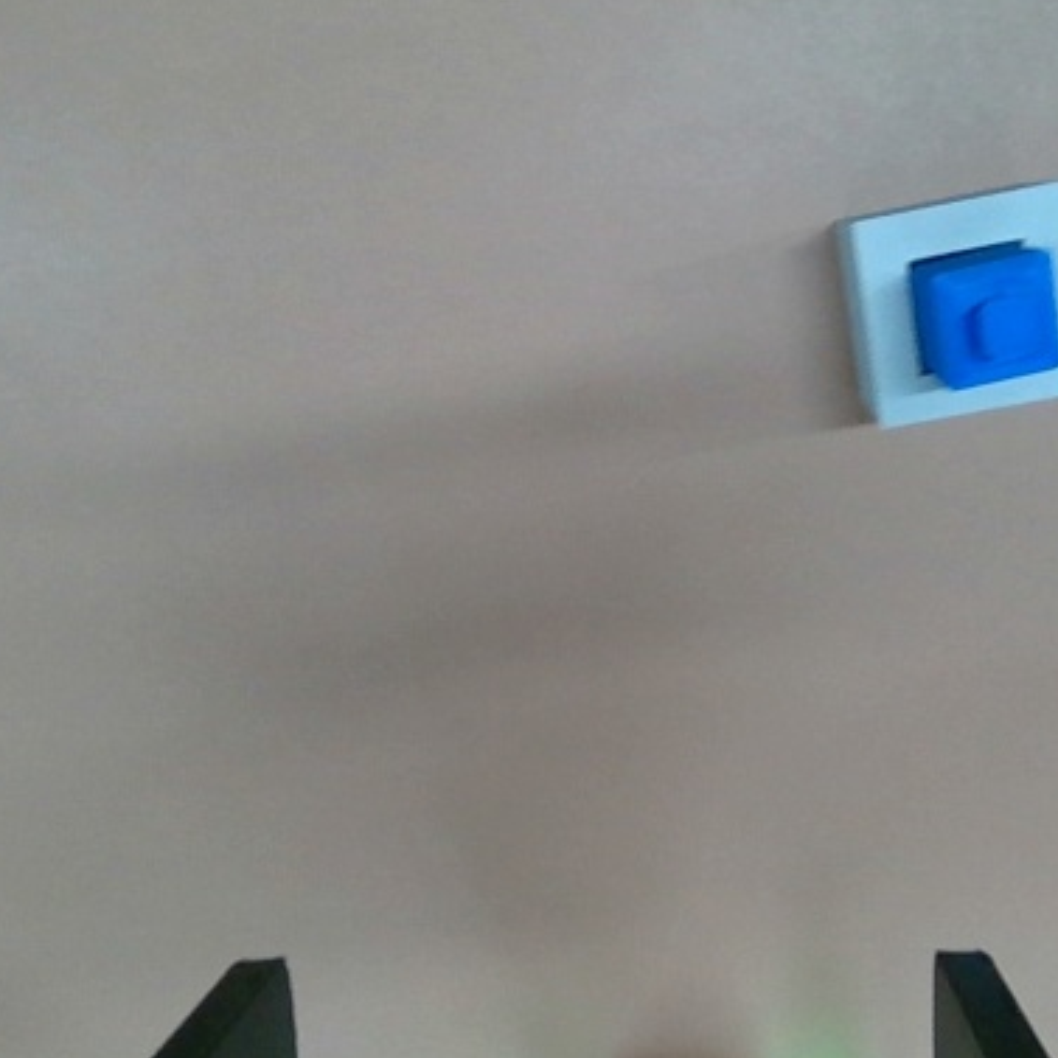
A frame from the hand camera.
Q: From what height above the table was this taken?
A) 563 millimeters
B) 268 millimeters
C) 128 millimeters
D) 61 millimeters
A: A
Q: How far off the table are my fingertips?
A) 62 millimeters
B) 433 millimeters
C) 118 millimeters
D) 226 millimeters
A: B
